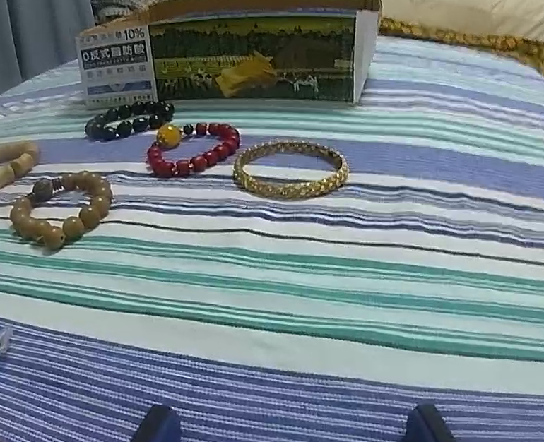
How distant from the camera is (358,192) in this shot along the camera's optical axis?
0.750ft

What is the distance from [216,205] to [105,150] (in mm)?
138

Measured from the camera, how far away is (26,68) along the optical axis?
159.2 centimetres

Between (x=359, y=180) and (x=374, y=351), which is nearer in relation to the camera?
(x=374, y=351)

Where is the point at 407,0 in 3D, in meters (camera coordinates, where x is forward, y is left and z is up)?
(2.042, -0.696, 1.217)

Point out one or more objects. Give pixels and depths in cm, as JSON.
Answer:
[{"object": "open-topped cardboard box", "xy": [256, 55], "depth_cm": 35.9}, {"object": "striped bedspread", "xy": [440, 246], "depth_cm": 18.6}]

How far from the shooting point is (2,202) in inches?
9.87

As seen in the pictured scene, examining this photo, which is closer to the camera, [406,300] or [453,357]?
[453,357]

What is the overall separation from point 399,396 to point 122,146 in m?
0.268

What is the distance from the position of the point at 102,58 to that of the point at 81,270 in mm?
286

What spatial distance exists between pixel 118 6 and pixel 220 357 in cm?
250.9

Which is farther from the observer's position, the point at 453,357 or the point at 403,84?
the point at 403,84

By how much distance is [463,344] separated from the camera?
13.5 cm

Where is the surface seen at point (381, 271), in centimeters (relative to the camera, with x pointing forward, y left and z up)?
(17.2, -4.4, -2.0)

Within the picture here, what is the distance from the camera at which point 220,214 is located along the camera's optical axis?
215mm

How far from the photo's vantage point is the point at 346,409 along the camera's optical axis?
117 millimetres

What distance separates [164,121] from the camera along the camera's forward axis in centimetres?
35.0

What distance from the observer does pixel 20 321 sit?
0.504 ft
